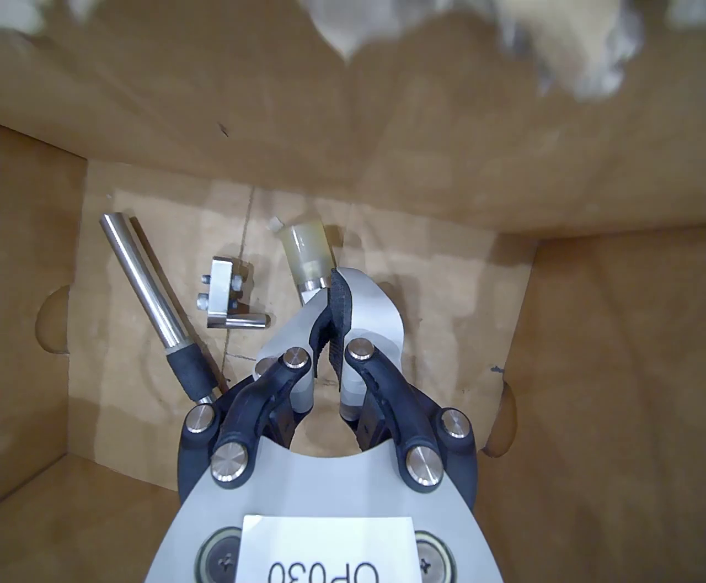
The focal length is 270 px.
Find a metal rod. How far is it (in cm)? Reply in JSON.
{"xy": [138, 268], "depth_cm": 15.6}
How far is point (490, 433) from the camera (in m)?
0.163
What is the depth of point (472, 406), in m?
0.163
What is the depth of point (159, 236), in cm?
16.6
